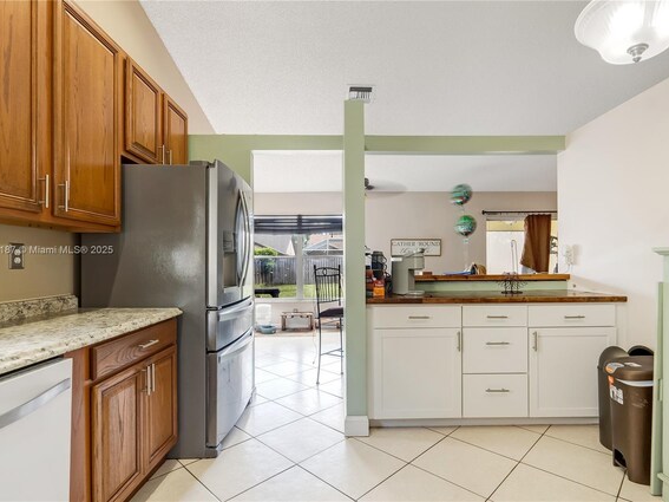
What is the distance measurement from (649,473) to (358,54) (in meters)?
2.82

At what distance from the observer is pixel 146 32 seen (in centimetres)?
219

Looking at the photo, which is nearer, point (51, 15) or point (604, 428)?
point (51, 15)

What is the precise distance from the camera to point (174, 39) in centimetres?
210

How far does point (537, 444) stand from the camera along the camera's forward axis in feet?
6.95

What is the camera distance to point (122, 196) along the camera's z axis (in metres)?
1.94

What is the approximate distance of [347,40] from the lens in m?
2.06

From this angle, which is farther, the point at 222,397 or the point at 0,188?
the point at 222,397

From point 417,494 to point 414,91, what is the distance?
257cm

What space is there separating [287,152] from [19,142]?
2013mm

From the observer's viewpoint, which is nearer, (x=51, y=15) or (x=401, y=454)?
(x=51, y=15)

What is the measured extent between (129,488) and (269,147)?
249 centimetres

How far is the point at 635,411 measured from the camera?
177 cm

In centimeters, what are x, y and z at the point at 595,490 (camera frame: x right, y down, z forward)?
(130, 119, 169)

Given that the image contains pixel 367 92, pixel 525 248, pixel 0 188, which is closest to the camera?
pixel 0 188

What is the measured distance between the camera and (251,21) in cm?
194

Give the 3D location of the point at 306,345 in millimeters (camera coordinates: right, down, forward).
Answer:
(-391, 1323, 4800)

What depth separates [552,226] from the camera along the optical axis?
6.27 meters

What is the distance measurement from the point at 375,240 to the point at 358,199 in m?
3.90

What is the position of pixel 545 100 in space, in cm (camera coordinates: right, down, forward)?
(165, -117, 265)

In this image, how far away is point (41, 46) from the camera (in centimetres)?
136

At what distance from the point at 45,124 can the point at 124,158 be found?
24.9 inches

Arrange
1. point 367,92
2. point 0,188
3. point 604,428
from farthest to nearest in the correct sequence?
point 367,92 > point 604,428 > point 0,188
